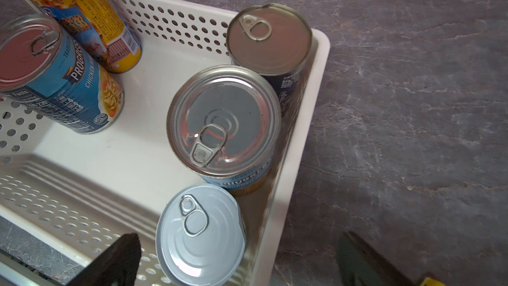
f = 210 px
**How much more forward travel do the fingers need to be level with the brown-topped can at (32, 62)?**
14.5 centimetres.

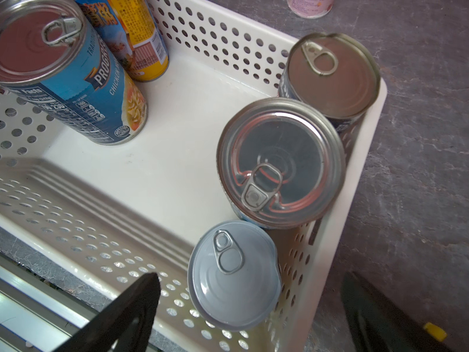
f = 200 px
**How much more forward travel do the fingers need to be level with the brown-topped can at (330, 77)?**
10.7 centimetres.

